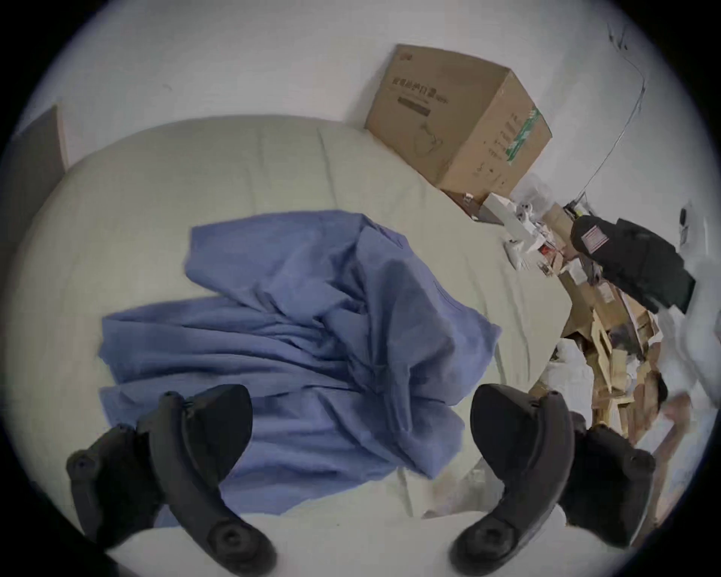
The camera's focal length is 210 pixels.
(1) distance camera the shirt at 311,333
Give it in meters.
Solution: 0.217 meters
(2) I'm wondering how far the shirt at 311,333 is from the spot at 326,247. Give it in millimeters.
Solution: 126 millimeters
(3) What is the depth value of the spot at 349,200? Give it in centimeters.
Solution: 40.0 centimeters
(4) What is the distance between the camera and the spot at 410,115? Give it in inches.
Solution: 25.0 inches
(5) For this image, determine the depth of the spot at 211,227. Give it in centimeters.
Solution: 25.7 centimeters
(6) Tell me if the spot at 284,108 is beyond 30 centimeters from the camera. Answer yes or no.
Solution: yes
